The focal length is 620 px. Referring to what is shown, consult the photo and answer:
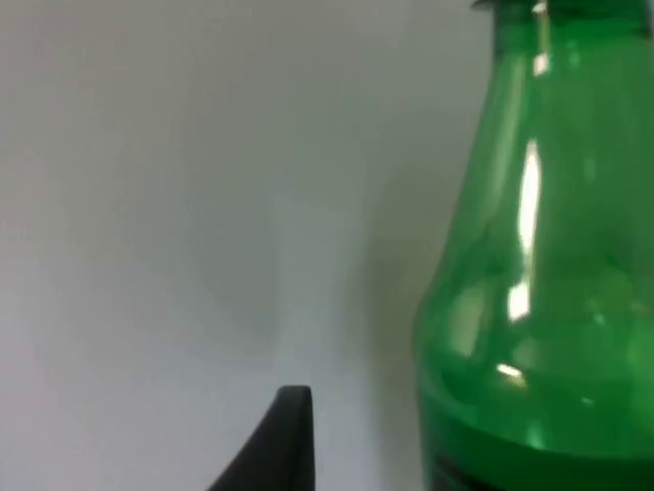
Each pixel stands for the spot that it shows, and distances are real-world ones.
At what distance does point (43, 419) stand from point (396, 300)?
86 millimetres

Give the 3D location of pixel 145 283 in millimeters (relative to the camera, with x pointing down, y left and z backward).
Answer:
(6, 42, -142)

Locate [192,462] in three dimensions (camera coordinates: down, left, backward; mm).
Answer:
(49, 33, -151)

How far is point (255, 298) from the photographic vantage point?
145mm

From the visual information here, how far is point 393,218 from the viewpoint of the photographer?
0.144 meters

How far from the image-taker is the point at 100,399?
0.479ft

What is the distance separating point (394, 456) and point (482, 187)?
70 millimetres

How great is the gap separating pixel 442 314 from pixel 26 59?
10.9 centimetres

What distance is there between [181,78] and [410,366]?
84 millimetres

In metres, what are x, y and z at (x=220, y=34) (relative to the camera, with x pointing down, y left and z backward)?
(-0.047, 0.023, -0.133)

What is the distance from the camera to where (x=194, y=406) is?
14.8cm

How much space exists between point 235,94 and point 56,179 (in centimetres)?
4.2

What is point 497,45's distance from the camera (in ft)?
0.463

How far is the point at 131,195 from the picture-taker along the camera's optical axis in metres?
0.138

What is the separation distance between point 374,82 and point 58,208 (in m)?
0.074

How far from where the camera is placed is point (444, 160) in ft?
0.467

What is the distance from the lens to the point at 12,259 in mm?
138

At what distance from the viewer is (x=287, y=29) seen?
134 mm
